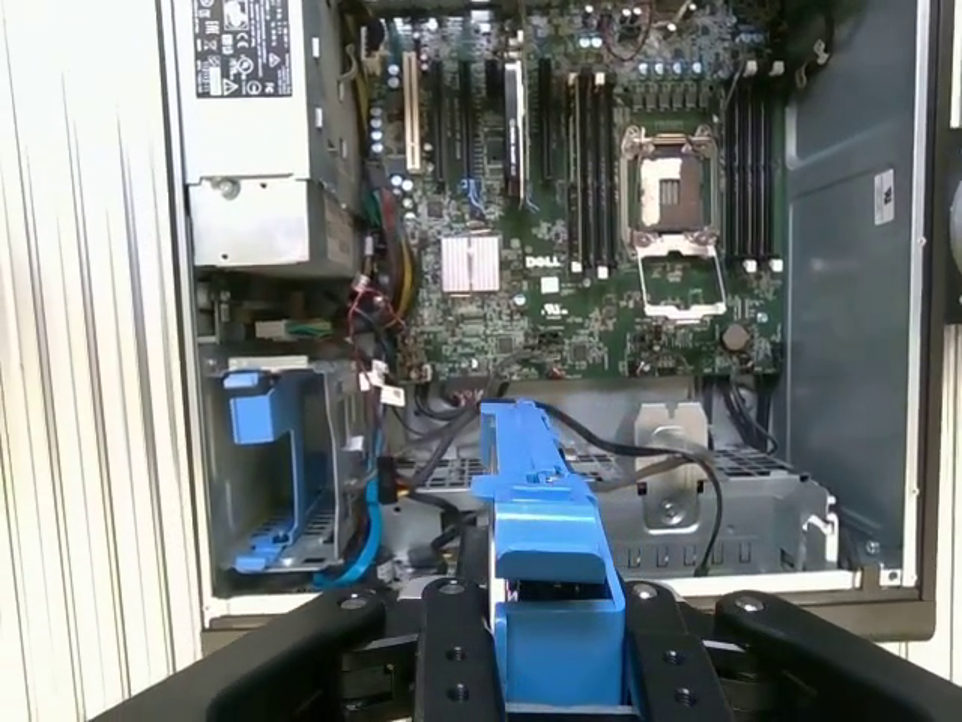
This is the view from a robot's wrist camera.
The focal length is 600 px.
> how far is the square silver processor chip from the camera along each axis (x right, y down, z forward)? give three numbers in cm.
-0.8, -8.8, 46.7
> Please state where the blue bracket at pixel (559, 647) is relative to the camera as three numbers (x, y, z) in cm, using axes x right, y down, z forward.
1.4, 4.8, 10.2
